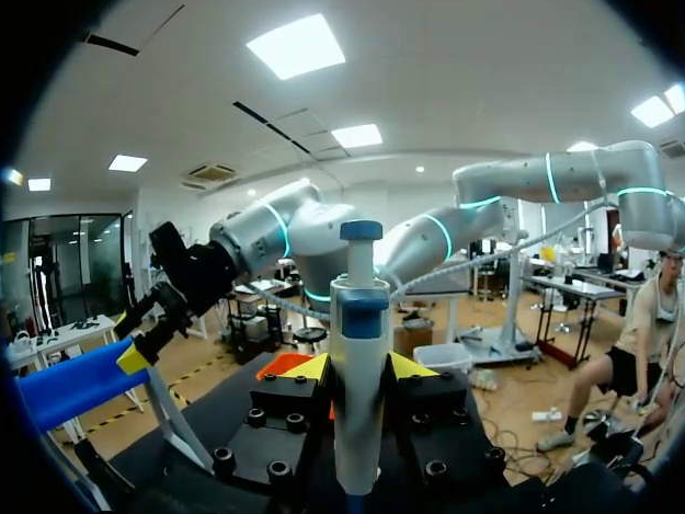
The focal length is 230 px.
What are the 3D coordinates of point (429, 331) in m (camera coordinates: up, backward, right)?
(-0.729, -2.087, 0.844)

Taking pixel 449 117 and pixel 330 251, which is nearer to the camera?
pixel 330 251

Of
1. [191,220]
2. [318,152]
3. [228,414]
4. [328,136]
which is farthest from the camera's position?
[191,220]

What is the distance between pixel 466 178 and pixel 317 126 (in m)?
2.657

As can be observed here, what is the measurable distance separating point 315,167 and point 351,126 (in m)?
1.370

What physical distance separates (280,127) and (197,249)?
2838mm

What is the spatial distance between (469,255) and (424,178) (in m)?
1.956

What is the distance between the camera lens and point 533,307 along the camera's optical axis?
9.502 feet

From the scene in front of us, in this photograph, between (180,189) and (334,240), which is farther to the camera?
(180,189)

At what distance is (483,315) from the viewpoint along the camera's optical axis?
3020mm

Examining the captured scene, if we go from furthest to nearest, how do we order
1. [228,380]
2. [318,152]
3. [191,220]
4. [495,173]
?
[191,220] → [318,152] → [228,380] → [495,173]

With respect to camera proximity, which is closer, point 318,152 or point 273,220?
point 273,220

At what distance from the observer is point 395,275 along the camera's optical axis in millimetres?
317

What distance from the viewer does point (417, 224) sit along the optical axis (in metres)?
0.375

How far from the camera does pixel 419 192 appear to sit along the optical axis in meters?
4.922

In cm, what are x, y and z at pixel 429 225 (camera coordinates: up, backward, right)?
(5.4, -37.0, 14.5)

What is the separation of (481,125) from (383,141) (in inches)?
57.57

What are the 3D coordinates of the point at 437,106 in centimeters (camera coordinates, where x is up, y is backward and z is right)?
(168.3, -202.7, 101.9)

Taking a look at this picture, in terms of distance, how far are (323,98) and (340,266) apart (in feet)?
7.725

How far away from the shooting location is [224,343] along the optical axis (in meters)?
2.510

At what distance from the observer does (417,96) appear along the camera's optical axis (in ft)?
6.219

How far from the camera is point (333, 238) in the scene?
254mm

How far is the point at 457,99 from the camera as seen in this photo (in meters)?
1.806
